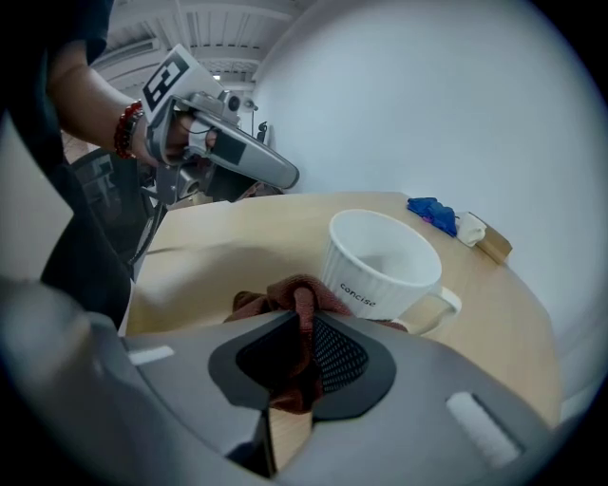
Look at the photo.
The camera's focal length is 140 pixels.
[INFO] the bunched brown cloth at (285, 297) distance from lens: 10.7 centimetres
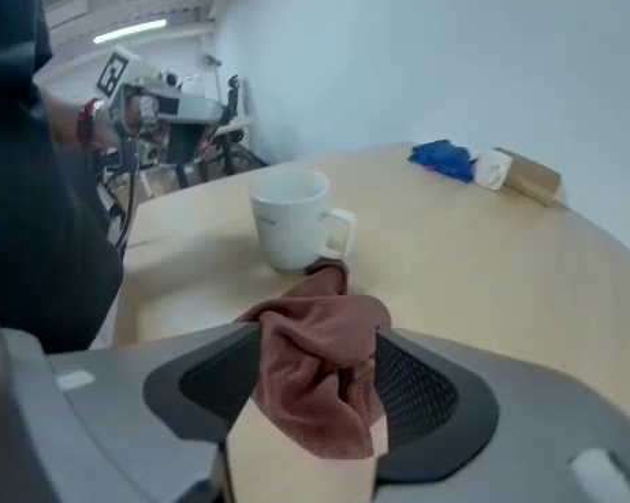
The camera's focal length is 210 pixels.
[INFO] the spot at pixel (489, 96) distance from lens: 44.6 centimetres
